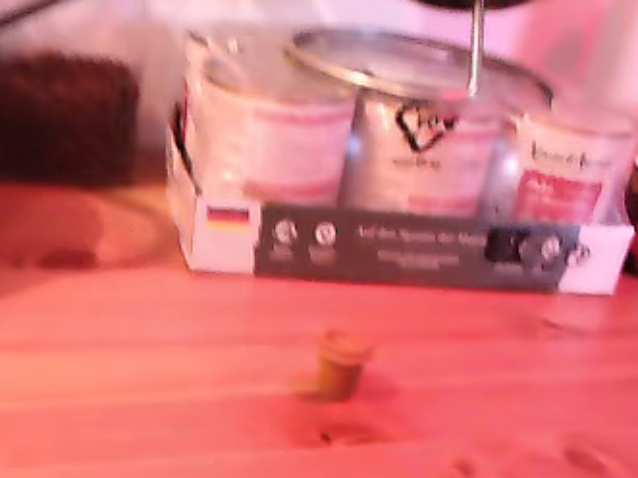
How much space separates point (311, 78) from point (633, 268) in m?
0.293

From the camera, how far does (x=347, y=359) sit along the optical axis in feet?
1.424

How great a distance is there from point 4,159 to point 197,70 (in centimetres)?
17.7

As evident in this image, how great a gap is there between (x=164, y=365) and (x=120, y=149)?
0.844 feet

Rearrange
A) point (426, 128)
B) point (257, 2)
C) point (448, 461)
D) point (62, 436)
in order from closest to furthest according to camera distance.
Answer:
point (62, 436)
point (448, 461)
point (426, 128)
point (257, 2)

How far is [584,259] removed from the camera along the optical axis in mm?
610

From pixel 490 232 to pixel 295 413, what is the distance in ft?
0.716

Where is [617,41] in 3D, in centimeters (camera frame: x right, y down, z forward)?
(25.7, -16.9, 78.1)

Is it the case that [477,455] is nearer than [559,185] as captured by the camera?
Yes

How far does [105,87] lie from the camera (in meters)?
0.634

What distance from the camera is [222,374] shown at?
1.483 feet

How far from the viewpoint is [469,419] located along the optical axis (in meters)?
0.452

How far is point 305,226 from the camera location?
552 millimetres

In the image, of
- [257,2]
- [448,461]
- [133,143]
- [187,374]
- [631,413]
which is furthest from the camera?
[257,2]

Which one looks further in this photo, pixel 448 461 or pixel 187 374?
pixel 187 374

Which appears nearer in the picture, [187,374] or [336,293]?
[187,374]

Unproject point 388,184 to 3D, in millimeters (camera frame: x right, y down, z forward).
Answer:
(44, -35, 563)

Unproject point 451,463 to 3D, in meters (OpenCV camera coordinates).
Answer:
(0.064, 0.109, 0.414)

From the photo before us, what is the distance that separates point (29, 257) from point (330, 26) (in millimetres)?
320

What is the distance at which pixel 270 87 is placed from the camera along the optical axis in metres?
0.536

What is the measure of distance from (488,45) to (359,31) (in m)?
0.142

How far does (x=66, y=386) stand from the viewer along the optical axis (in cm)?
41.7

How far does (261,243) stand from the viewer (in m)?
0.552
